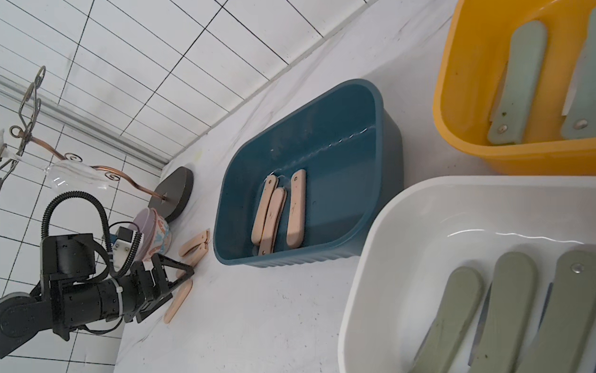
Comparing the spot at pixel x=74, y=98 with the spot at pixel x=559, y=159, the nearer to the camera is the spot at pixel x=559, y=159.
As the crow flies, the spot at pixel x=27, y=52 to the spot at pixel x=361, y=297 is 78.0 centimeters.
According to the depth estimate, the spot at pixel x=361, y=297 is 24.7 centimeters from the camera.
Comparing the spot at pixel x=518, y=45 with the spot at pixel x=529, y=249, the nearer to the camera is the spot at pixel x=529, y=249.
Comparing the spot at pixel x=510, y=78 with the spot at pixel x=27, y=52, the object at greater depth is the spot at pixel x=27, y=52.
